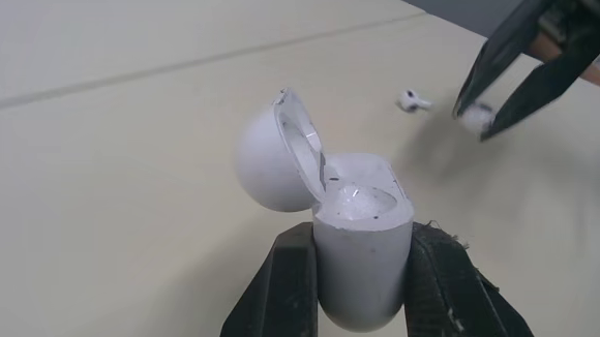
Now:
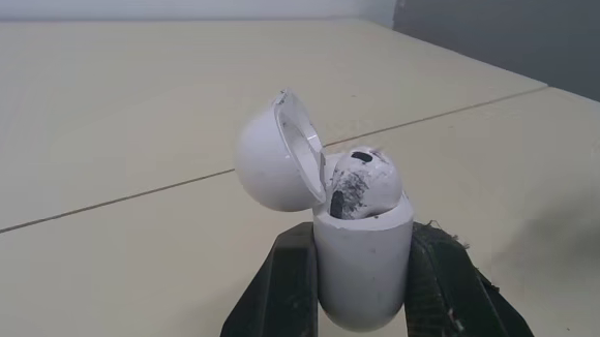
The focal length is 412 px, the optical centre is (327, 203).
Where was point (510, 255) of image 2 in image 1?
[390, 139]
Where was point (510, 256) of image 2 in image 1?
[390, 140]
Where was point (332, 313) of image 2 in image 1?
on the gripper
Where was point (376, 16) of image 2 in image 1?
out of view
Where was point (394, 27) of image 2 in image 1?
out of view
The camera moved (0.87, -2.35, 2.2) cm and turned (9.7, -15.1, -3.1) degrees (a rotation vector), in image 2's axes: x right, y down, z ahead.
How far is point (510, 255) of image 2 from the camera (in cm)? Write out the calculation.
In image 1: (390, 139)
Lens distortion: small
With the camera's turn undone = (390, 139) rotated by (-9.7, 15.1, 3.1) degrees = (509, 214)
Disparity in y = 214 - 255 = -41 px
Pixels from centre = 214 - 203 = 11 px
Depth = (focal length * move down - pixels from centre * move ahead) / disparity = (412 * (-2.35) - 11 * 2.2) / (-41) = (-968.2 - 24.2) / (-41) = -992.4 / (-41) = 24.2 cm
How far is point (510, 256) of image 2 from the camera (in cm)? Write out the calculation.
In image 1: (390, 140)
Lens distortion: small
With the camera's turn undone = (390, 140) rotated by (-9.7, 15.1, 3.1) degrees = (509, 215)
Disparity in y = 215 - 256 = -41 px
Pixels from centre = 215 - 203 = 12 px
Depth = (focal length * move down - pixels from centre * move ahead) / disparity = (412 * (-2.35) - 12 * 2.2) / (-41) = (-968.2 - 26.4) / (-41) = -994.6 / (-41) = 24.3 cm
